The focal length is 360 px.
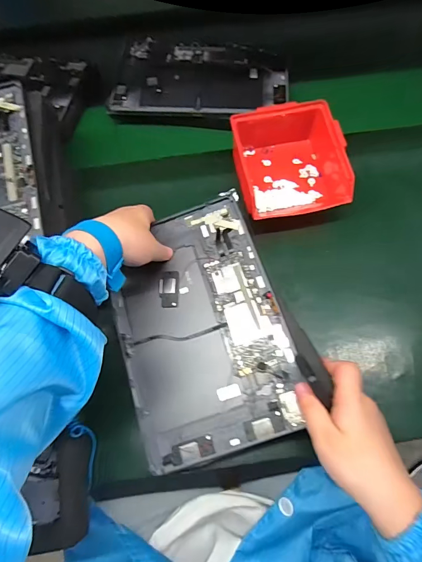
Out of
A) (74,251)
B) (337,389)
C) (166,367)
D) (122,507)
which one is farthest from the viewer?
(122,507)

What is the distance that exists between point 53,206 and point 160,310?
16.0cm

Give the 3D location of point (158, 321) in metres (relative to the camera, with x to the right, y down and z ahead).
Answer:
(-0.056, 0.044, 0.383)

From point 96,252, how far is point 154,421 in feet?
0.573

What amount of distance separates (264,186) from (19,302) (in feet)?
1.083

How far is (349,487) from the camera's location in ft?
0.923

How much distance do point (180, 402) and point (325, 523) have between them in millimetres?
215

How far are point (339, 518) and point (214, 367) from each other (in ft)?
0.740

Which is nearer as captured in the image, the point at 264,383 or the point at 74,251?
the point at 74,251

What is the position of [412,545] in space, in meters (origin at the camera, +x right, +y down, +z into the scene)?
(0.142, 0.187, 0.254)

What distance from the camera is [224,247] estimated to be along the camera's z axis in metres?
0.395

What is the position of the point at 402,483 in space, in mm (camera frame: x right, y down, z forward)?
(149, 158, 280)

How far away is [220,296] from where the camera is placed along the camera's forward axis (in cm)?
37.9

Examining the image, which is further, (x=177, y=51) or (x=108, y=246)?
(x=177, y=51)

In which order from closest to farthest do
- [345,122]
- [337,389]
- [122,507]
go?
[337,389], [122,507], [345,122]

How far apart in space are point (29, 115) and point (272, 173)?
297mm

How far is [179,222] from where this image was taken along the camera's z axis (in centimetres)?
41.4

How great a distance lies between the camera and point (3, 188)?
1.222 ft

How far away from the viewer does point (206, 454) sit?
1.104ft

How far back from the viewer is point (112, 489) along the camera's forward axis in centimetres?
51.4

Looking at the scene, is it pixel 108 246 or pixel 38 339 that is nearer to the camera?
pixel 38 339

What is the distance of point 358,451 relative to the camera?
0.932 ft

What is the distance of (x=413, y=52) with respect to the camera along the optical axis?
0.699 meters
